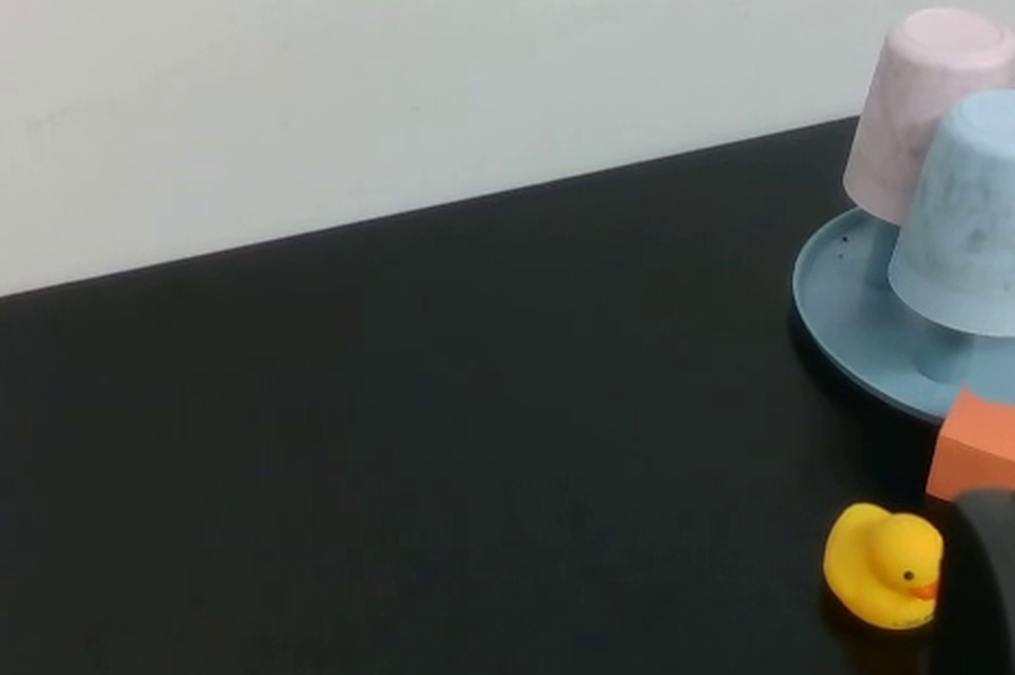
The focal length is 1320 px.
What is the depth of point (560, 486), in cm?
55.0
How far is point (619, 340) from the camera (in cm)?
63.1
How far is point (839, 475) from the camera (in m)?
0.56
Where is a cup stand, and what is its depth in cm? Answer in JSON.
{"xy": [865, 329], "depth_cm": 64.4}
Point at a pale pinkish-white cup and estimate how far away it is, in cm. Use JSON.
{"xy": [946, 53], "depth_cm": 58.1}
